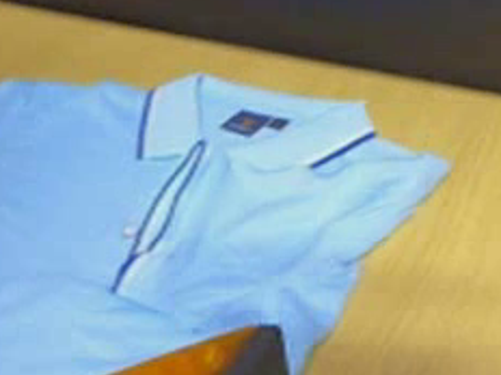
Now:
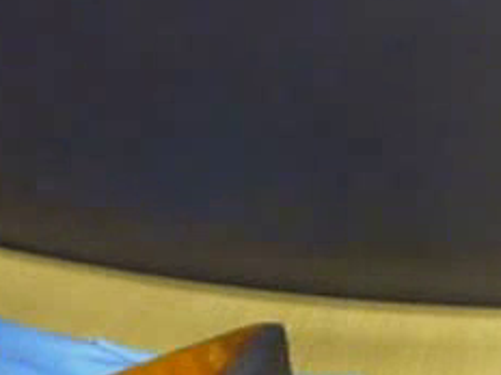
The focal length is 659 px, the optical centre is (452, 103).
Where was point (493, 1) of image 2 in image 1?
out of view
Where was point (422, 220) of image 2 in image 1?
[418, 7]
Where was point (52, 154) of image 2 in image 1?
out of view
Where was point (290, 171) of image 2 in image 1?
out of view
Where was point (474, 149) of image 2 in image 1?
out of view
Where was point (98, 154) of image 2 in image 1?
out of view
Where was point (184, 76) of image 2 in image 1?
out of view
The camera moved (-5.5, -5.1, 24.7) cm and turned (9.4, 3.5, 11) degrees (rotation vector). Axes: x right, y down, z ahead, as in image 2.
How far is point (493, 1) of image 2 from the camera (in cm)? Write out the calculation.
Match in image 1: out of view, so can't triangulate
Depth by eye ≈ 20.7 cm
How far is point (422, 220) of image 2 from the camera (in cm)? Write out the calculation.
Match in image 1: (418, 7)
Lens distortion: too large to triangulate
Depth by eye ≈ 28.8 cm
